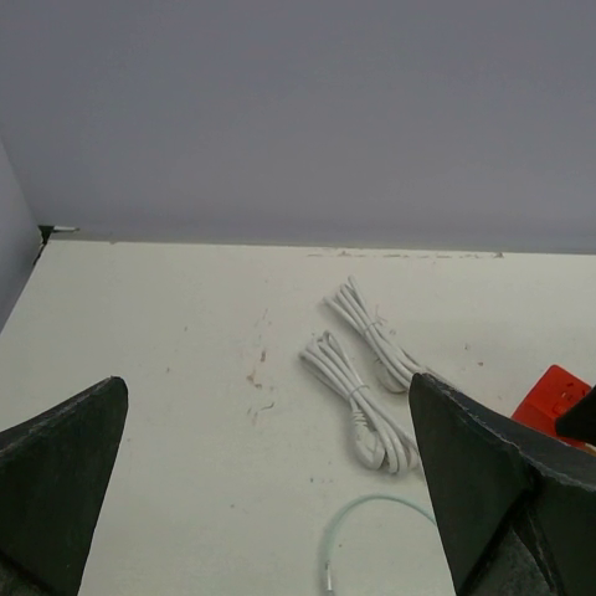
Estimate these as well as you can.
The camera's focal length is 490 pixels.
Query: The orange rectangular plastic socket block @ (556, 391), relative to the gripper: left side or right side?
Result: right
Query: Still short of the orange rectangular plastic socket block @ (556, 391) after the jaws advance 20 cm straight ahead?
Result: no
